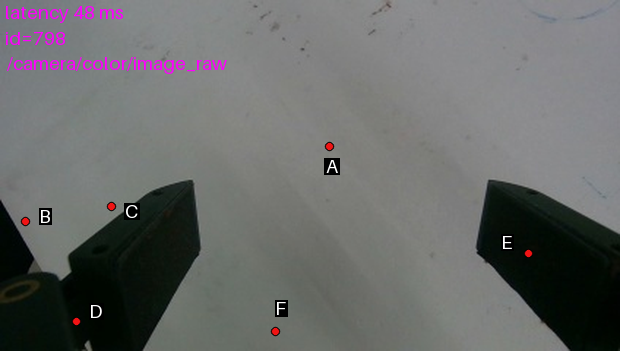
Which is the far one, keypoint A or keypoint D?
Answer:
Keypoint A.
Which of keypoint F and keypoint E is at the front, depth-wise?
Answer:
Keypoint E.
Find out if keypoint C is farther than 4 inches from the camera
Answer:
Yes.
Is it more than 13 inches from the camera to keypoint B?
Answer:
No.
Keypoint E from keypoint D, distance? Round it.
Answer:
4 inches.
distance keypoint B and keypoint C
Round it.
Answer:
2 inches.
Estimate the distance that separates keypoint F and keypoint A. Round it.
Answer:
4 inches.
